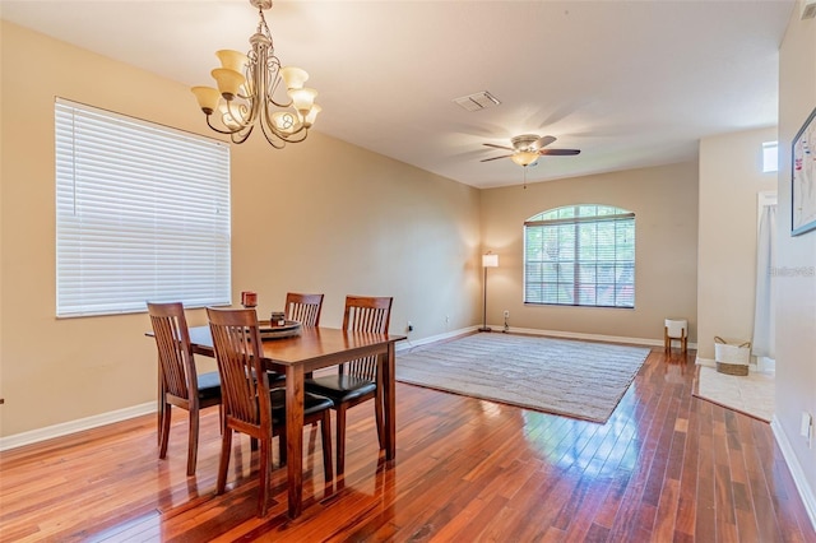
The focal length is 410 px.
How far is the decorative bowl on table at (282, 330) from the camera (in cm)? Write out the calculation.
Opposite edges: (258, 330), (301, 330)
Real span ≈ 26.3 cm
Span in the image = 301 - 258 = 43 px
Distance from the camera = focal length × real span / span in the image = 410 × 26.3 / 43 = 250.8 cm
